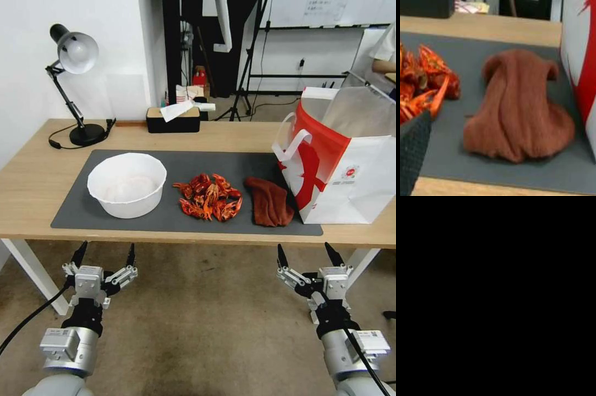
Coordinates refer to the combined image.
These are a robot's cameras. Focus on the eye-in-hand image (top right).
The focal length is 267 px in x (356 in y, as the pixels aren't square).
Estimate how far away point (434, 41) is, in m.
0.592
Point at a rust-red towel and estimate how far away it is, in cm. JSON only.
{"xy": [519, 109], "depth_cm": 28.8}
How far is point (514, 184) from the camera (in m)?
0.259
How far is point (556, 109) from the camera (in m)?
0.316
